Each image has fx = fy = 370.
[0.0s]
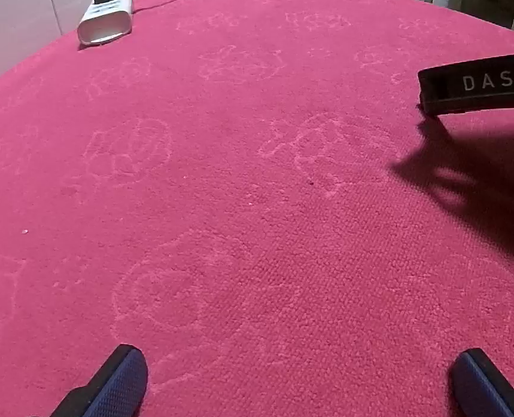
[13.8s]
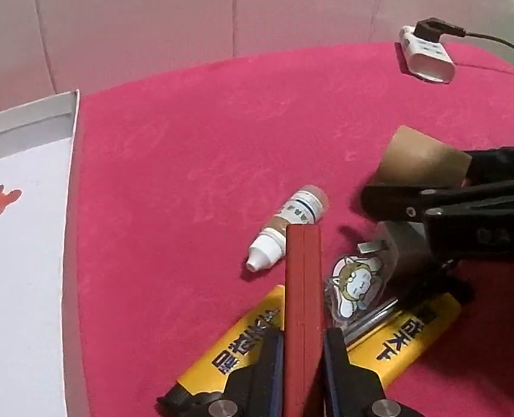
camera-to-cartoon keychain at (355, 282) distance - 16.7 cm
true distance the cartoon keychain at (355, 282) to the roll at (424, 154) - 8.5 cm
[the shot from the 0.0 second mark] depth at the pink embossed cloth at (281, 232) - 14.4 cm
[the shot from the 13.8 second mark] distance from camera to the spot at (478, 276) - 18.5 cm
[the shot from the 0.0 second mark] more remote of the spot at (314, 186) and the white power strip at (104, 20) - the white power strip at (104, 20)
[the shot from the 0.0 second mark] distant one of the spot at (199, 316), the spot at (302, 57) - the spot at (302, 57)
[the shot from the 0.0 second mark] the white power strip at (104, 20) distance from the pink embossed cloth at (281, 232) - 31.2 cm
